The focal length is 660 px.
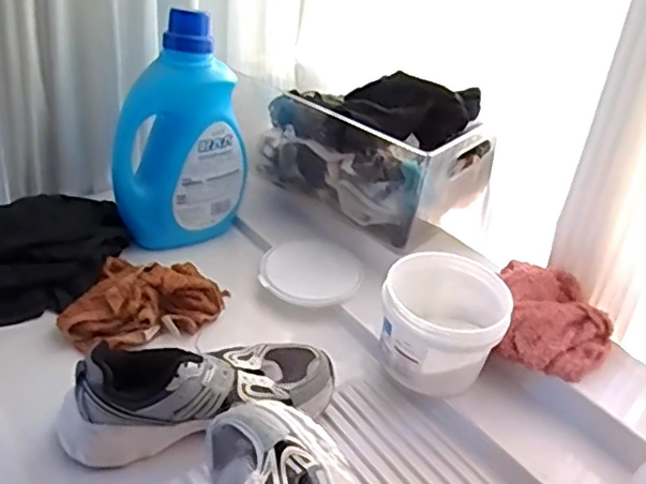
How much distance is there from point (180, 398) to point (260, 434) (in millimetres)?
99

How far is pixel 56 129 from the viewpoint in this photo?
30.92 inches

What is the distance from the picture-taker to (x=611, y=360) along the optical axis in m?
0.713

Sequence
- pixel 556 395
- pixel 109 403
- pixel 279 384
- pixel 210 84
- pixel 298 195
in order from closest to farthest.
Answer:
pixel 109 403 < pixel 279 384 < pixel 556 395 < pixel 210 84 < pixel 298 195

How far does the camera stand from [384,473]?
2.011 ft

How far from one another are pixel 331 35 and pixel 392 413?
1.801 ft

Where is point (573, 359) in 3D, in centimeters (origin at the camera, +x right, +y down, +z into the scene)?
(24.3, 11.5, 64.6)

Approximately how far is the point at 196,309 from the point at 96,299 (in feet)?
0.348

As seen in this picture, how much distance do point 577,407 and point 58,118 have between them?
659mm

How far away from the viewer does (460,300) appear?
0.712 meters

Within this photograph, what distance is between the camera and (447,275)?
0.714 metres

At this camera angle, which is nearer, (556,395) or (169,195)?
(556,395)

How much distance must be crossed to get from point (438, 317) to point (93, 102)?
1.591 feet

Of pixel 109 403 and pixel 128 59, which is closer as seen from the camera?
pixel 109 403

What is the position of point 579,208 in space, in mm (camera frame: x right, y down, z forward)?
(257, -33, 675)

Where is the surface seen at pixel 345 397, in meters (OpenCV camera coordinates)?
(0.022, 0.159, 0.661)

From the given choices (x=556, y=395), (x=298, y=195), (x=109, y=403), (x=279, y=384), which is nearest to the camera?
(x=109, y=403)

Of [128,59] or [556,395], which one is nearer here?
[556,395]

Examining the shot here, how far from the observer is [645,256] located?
648 millimetres

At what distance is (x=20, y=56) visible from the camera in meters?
0.719

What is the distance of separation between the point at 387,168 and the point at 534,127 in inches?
16.15

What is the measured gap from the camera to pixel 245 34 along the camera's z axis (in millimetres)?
908

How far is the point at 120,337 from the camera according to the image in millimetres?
666
